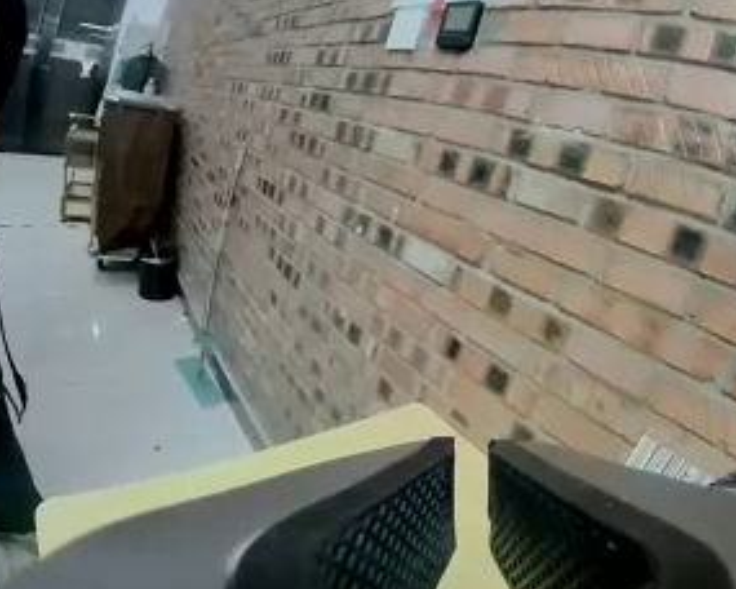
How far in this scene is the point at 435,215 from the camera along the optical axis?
672 mm

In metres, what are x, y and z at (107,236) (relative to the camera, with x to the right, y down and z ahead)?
(-1.501, -0.297, 2.121)

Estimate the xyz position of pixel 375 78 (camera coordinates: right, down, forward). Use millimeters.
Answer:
(1, -467, 782)

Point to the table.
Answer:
[215, 481]

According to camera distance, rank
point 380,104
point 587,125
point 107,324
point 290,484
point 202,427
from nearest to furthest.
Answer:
1. point 290,484
2. point 587,125
3. point 380,104
4. point 202,427
5. point 107,324

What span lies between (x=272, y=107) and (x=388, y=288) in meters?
0.805

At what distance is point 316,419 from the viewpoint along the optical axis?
3.527ft

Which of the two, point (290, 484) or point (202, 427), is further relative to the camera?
point (202, 427)

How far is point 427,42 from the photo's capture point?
65.6 centimetres

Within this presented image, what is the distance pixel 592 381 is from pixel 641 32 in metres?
0.482

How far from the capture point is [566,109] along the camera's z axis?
17.91 inches

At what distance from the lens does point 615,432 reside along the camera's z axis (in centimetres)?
44.2

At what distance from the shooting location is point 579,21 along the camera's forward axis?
419 mm

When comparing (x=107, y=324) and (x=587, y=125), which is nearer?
(x=587, y=125)

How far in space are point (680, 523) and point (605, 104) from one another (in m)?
0.525

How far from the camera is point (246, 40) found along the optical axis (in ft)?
4.737

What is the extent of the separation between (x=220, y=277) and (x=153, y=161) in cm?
103.6

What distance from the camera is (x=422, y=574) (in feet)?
0.314
